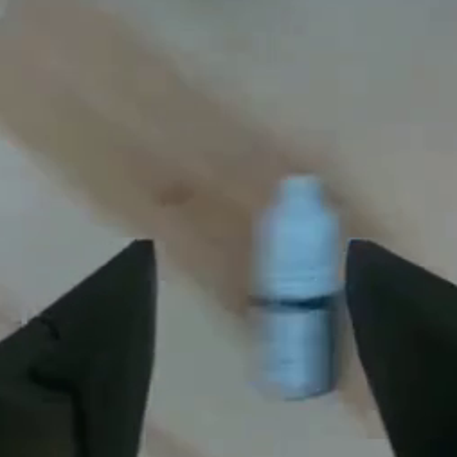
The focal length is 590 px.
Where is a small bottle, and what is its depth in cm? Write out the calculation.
Pixel: (297, 283)
Endpoints: (297, 175), (297, 398)
Span in pixels = 398 - 175 = 223 px
Real span ≈ 5.1 cm
Depth = focal length * real span / span in pixels = 590 * 5.1 / 223 = 13.5 cm
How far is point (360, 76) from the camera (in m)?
0.133
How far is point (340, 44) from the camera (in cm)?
13.2
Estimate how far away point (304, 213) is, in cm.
13.4
